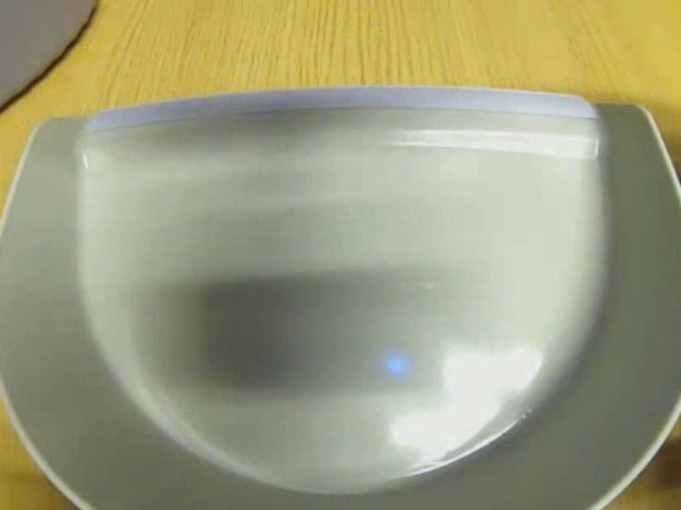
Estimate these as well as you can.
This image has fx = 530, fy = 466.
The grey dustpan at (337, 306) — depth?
~0.137 metres
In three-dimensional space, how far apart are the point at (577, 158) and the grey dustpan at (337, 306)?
~0.092 metres
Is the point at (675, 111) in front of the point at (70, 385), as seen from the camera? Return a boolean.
False
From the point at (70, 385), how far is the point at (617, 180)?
~0.172 metres
